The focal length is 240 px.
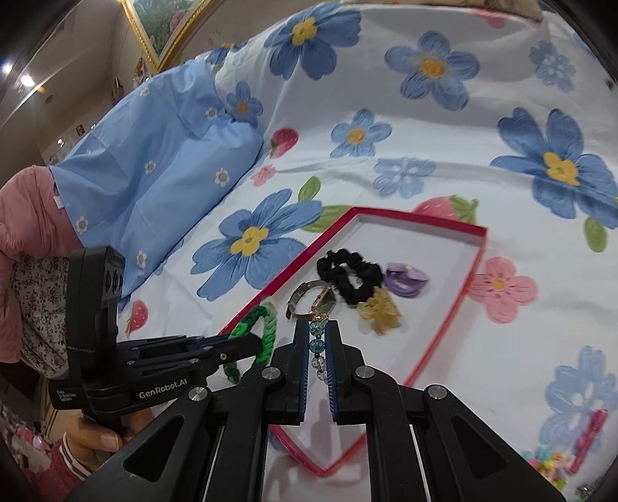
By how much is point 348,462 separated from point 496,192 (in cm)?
36.9

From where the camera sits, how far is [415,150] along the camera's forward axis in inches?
14.92

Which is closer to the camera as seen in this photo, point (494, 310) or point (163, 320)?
point (494, 310)

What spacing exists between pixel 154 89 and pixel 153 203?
1.625 ft

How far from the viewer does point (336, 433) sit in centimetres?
16.3

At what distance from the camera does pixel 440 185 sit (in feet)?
1.06

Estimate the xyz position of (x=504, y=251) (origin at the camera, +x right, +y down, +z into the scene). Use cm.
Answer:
(21.9, -1.6, 20.8)

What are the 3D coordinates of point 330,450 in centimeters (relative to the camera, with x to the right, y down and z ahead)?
(1.4, 15.2, 15.2)

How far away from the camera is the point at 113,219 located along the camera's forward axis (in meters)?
0.54

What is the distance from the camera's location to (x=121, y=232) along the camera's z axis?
0.54 m

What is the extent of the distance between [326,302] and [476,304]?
163 mm

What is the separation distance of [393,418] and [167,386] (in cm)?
11.6

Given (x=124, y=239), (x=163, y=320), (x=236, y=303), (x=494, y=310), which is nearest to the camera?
(x=494, y=310)

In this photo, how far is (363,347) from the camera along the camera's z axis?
8.52 inches

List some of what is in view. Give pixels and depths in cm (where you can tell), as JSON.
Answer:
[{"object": "pastel bead bracelet", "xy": [319, 348]}, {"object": "blue pillow", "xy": [155, 174], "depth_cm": 60.8}]

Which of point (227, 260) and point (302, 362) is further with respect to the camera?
point (227, 260)

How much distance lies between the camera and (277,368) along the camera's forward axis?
82mm

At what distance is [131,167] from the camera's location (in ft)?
1.79
